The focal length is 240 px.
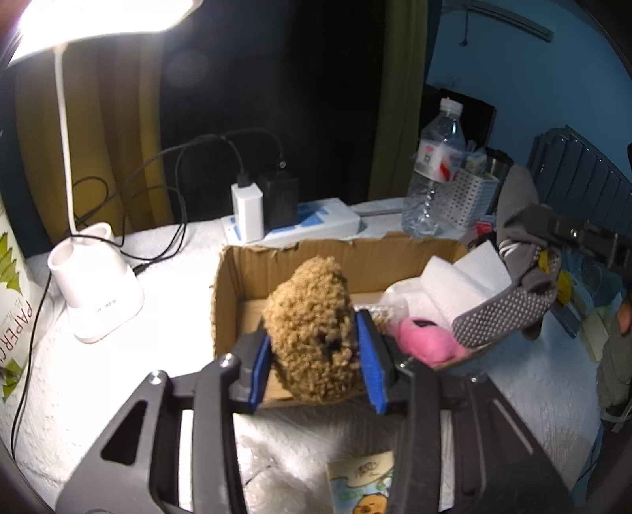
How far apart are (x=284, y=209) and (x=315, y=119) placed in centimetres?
58.0

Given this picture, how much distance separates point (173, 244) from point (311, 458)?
0.294 metres

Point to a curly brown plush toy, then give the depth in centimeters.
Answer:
(313, 327), 9.3 centimeters

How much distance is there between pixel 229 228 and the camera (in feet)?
0.974

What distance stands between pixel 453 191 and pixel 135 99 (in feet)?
1.922

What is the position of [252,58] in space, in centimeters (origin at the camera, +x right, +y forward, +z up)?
(-16.7, 48.1, 53.4)

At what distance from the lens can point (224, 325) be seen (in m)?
0.167

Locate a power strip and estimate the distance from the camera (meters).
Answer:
(329,220), 0.335 meters

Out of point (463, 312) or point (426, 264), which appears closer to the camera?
point (463, 312)

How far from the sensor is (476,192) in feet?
1.163

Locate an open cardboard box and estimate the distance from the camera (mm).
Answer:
(276,261), 215 mm

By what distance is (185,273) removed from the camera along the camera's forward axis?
256mm

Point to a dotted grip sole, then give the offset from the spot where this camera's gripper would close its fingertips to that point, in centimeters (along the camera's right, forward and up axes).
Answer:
(510, 316), offset (11.4, -2.8, -0.1)

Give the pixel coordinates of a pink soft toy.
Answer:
[422, 340]

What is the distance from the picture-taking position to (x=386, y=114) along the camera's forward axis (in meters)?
0.765

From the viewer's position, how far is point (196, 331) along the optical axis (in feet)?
0.662

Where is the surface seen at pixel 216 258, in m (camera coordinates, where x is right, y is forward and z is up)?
(-0.122, 0.285, -0.004)

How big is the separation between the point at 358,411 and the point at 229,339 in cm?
11.8

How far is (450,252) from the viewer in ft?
0.841

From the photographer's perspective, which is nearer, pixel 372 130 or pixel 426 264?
pixel 426 264

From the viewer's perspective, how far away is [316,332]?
0.303 ft

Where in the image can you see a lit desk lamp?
(94,301)
